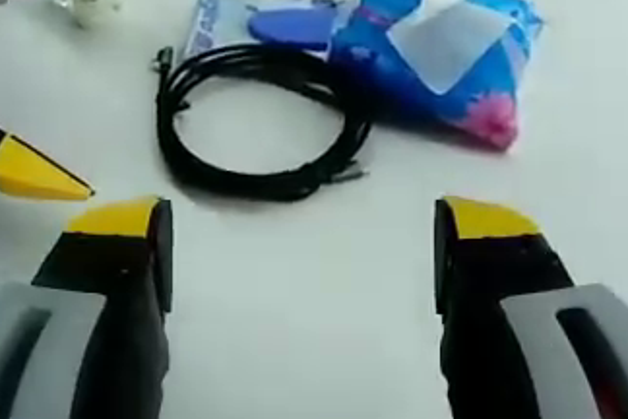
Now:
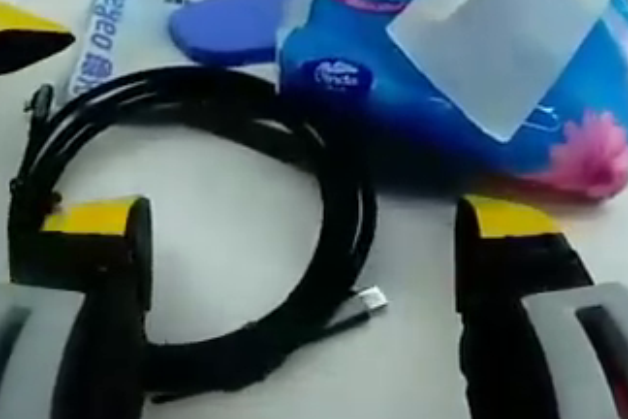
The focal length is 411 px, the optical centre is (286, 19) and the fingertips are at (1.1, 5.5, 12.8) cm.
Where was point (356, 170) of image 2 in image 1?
[366, 107]
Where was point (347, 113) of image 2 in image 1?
[362, 73]
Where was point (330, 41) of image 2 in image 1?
[358, 37]
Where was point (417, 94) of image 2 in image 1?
[398, 67]
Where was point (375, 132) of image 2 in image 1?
[375, 84]
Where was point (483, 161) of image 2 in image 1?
[429, 110]
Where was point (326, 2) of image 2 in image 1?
[358, 17]
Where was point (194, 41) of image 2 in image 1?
[269, 34]
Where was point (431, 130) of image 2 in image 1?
[404, 87]
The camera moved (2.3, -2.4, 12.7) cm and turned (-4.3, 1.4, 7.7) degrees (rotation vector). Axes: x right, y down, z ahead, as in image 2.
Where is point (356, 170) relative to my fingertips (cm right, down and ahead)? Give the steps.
In image 1: (366, 107)
Lens distortion: small
Without the rotation = (366, 107) rotated by (4.3, -1.4, -7.7) degrees = (364, 64)
Shift in y = 64 - 170 = -106 px
Pixels from centre = 64 - 19 = 45 px
Depth = (focal length × move down - pixels from centre × move ahead) / shift = (411 × (-2.4) - 45 × 12.7) / (-106) = (-986.4 - 571.5) / (-106) = -1557.9 / (-106) = 14.7 cm
Right of the camera ≈ 2.7 cm
Down from the camera ≈ 5.7 cm
From the fingertips = (right, down, depth) - fingertips = (2.7, 5.7, 14.7) - (1.1, 5.5, 12.8) = (1.6, 0.2, 1.9) cm
Would the fingertips close on that exact spot? no
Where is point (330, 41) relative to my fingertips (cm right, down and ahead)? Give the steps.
In image 1: (358, 37)
Lens distortion: small
Without the rotation = (358, 37) rotated by (4.3, -1.4, -7.7) degrees = (347, -3)
Shift in y = -3 - 41 = -44 px
Pixels from centre = -3 - 19 = -22 px
Depth = (focal length × move down - pixels from centre × move ahead) / shift = (411 × (-2.4) - (-22) × 12.7) / (-44) = (-986.4 - (-279.4)) / (-44) = -707 / (-44) = 16.1 cm
Right of the camera = (x - centre x) × depth / focal length = (330 - 286) × 16.1 / 411 = 1.7 cm
Down from the camera = (y - centre y) × depth / focal length = (41 - 19) × 16.1 / 411 = 0.9 cm
From the fingertips = (right, down, depth) - fingertips = (1.7, 0.9, 16.1) - (1.1, 5.5, 12.8) = (0.6, -4.6, 3.3) cm
Would the fingertips close on that exact spot? no
